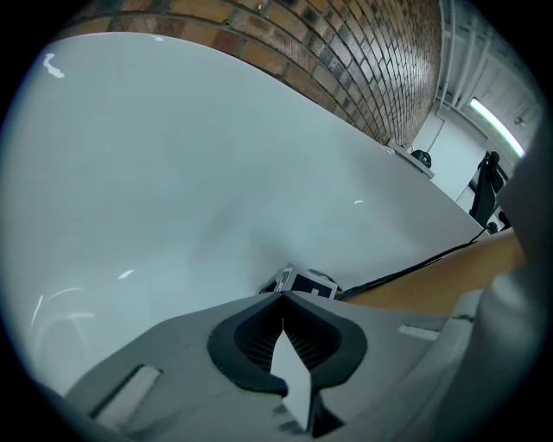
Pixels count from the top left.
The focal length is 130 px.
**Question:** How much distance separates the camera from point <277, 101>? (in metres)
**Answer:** ~0.214 metres

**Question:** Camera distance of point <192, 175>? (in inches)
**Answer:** ~8.1 inches

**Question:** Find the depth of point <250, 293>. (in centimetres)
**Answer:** ~29.1 centimetres

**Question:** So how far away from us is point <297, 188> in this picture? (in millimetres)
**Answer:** ~304 millimetres

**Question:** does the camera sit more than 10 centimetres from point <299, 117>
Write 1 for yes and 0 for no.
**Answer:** 1

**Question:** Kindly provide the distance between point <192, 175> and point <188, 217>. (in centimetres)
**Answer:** ~8.3 centimetres

